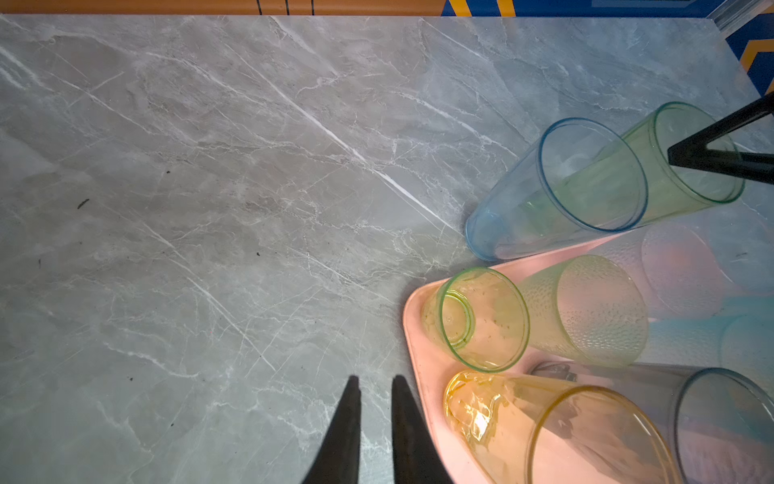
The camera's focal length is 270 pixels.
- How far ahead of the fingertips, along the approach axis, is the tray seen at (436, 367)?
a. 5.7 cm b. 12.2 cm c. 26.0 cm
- b. 12.2 cm
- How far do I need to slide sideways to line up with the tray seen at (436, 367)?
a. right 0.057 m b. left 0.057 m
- a. right 0.057 m
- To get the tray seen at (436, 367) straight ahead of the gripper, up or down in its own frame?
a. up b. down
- b. down
